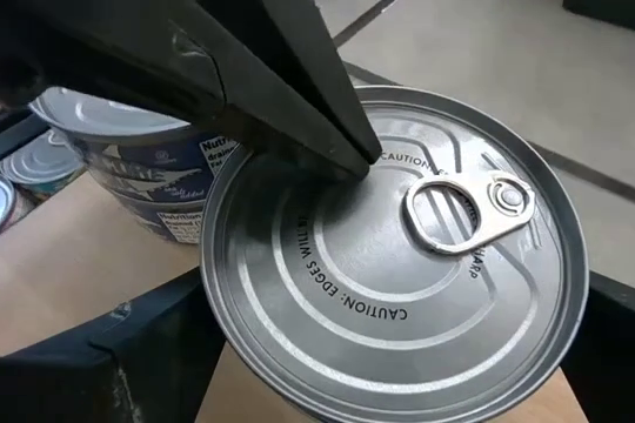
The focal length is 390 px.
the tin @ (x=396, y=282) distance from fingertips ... 2.6 centimetres
